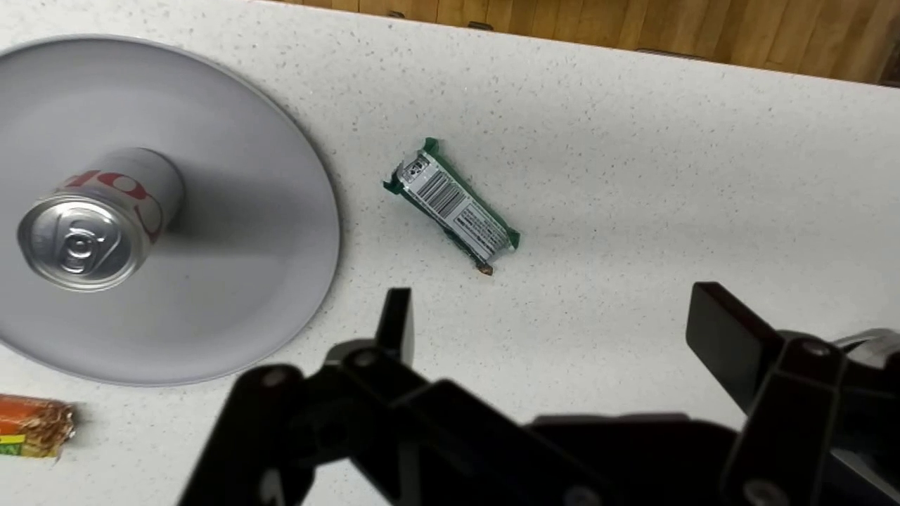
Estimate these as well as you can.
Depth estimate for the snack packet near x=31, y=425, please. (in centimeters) It's 39.5cm away.
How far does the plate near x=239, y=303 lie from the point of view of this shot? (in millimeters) The camera is 414mm from the plate near x=239, y=303.
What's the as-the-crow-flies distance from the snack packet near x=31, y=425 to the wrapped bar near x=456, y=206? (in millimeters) Somewhere around 367mm.
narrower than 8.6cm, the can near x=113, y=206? yep
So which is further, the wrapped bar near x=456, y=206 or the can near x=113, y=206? The more distant is the wrapped bar.
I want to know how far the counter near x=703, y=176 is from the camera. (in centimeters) 47.3cm, roughly.
